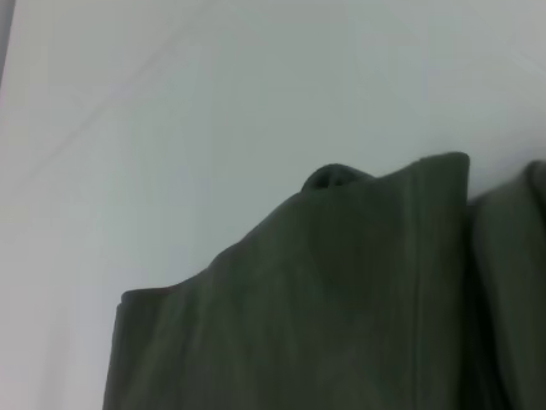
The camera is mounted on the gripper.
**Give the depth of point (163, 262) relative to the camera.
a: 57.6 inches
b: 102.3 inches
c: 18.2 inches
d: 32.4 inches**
c

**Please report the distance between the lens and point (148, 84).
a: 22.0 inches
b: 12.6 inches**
a

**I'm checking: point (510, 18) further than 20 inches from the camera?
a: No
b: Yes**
a

